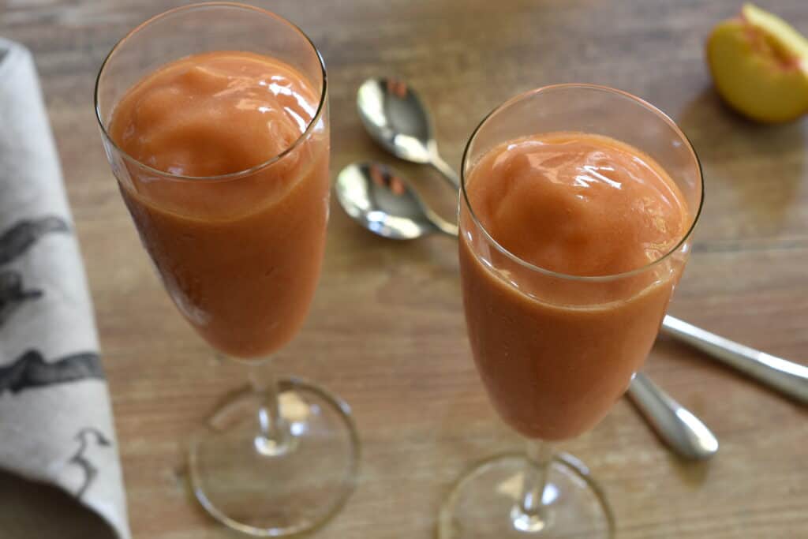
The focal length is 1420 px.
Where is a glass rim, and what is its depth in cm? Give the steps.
Position in the image: (581, 276)
Edges: (461, 170), (703, 196)
Apparent size = √((703 − 461)² + (196 − 170)²) = 243 px
Physical size ≈ 6.3 cm
Depth = focal length × physical size ÷ apparent size = 1420 × 6.3 ÷ 243 = 36.8 cm
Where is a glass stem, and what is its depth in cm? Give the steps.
Position in the image: (533, 489)
Edges: (527, 532), (540, 440)
Apparent size = √((540 − 527)² + (532 − 440)²) = 93 px
Physical size ≈ 3.0 cm
Depth = focal length × physical size ÷ apparent size = 1420 × 3.0 ÷ 93 = 45.8 cm
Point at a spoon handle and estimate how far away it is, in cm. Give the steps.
Position in the image: (672, 420)
Edges: (631, 381), (710, 457)
Apparent size = √((710 − 631)² + (457 − 381)²) = 110 px
Physical size ≈ 3.6 cm
Depth = focal length × physical size ÷ apparent size = 1420 × 3.6 ÷ 110 = 46.5 cm
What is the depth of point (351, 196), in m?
0.52
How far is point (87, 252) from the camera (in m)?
0.52
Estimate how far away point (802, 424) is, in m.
0.47
